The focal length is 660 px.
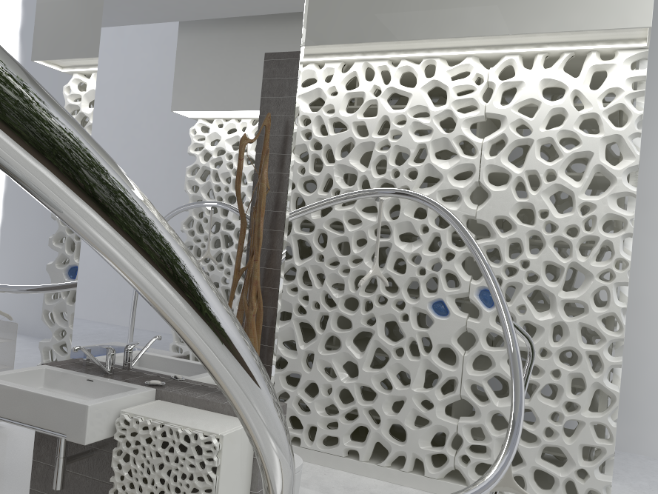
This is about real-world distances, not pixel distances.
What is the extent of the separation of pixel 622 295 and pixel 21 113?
177 inches

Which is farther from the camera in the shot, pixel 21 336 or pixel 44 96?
pixel 21 336

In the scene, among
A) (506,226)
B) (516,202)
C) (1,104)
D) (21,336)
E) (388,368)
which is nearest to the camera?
(1,104)

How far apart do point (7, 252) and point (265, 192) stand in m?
8.27

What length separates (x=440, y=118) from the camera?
4783 millimetres

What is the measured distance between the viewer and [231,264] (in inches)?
110

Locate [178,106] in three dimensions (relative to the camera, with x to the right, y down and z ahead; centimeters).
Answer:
(-68, -63, 294)

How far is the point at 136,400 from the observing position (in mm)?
2660

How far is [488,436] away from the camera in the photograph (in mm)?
4551

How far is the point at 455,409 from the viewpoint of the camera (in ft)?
16.2

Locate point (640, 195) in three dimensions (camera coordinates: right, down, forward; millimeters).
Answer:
(2949, -491, 6269)

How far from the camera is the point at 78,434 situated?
2431 mm

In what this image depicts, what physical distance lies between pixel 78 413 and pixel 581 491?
330 cm

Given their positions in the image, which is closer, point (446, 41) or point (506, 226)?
point (446, 41)

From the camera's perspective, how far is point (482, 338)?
459cm

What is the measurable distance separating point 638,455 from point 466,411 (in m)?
2.04

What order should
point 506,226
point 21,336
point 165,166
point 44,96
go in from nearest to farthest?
point 44,96 → point 165,166 → point 506,226 → point 21,336

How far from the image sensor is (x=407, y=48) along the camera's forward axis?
15.7 feet

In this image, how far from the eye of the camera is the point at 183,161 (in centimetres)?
291

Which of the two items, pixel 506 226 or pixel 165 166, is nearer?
pixel 165 166

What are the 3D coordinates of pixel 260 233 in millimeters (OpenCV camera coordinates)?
(-285, -56, 2741)

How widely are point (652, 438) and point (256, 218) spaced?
16.7 feet

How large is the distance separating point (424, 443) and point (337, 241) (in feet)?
5.29
